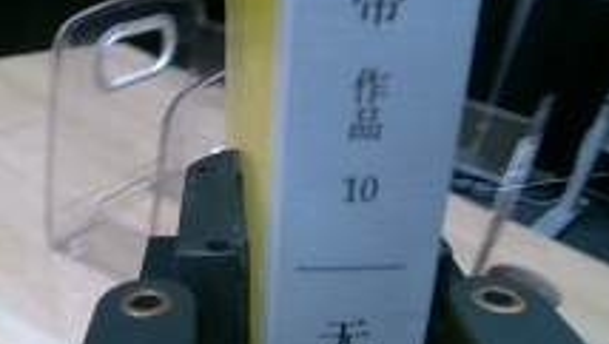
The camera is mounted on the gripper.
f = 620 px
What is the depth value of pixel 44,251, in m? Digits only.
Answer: 0.369
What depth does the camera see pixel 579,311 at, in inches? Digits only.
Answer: 17.0
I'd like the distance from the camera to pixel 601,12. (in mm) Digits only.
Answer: 1802
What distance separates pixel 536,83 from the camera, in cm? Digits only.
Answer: 198.7
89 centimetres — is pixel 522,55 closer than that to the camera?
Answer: no
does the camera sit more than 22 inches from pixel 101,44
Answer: no
